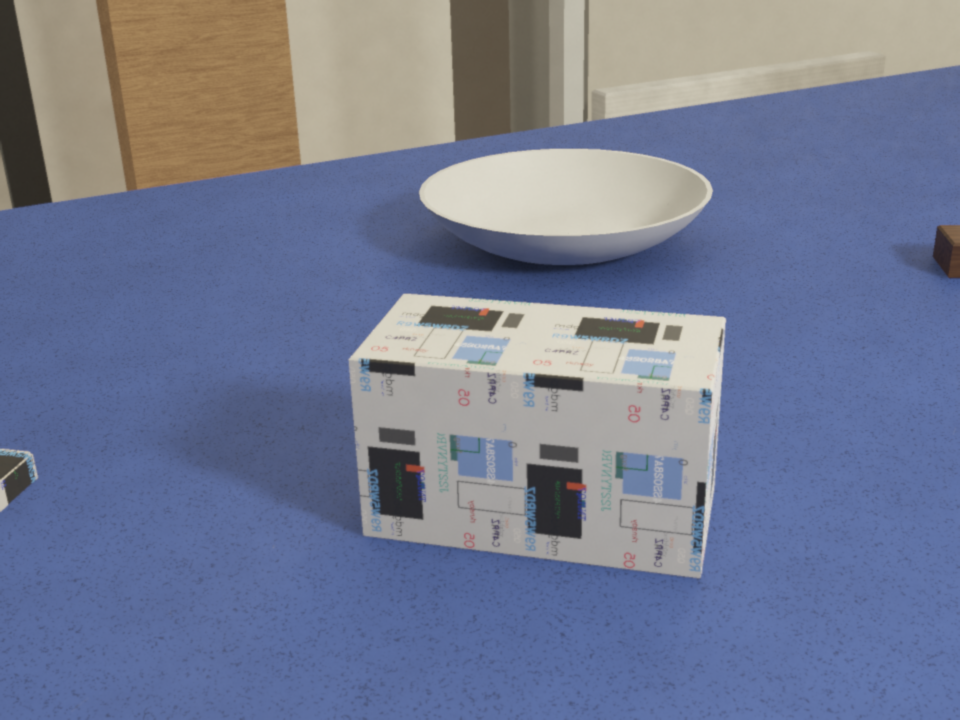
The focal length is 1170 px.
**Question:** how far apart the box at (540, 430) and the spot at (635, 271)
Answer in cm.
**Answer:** About 30.6 cm

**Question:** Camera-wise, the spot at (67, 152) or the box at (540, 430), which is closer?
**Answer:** The box at (540, 430)

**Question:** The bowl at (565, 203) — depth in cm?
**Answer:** About 79.7 cm

